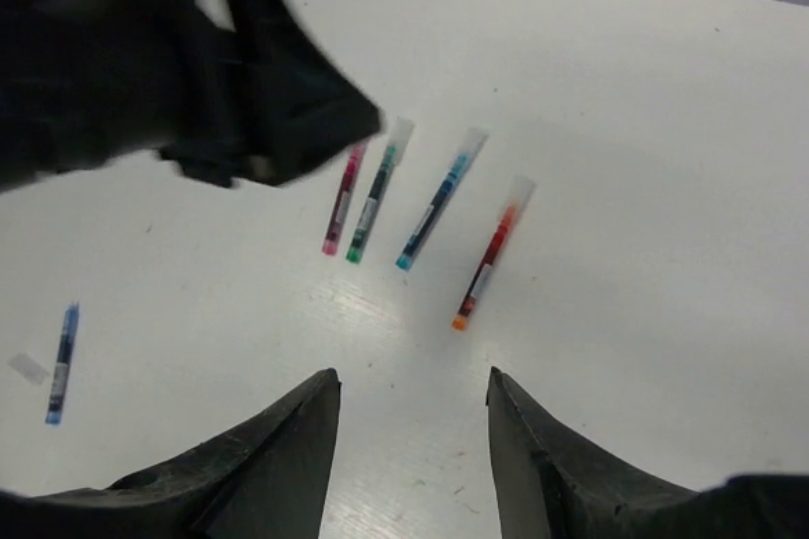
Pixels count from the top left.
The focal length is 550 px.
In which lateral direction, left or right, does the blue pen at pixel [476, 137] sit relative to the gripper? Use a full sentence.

The side of the gripper that the blue pen at pixel [476, 137] is on is the right.

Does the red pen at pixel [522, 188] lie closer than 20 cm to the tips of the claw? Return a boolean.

False

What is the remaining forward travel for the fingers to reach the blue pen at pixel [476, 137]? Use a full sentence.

Ignoring sideways offset, the blue pen at pixel [476, 137] is ahead of the fingertips along the gripper's pointing direction by 0.350 m.

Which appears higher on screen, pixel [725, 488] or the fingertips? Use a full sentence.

The fingertips are higher in the photo.

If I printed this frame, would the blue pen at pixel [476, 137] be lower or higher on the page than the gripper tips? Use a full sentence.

The blue pen at pixel [476, 137] is higher in the frame.

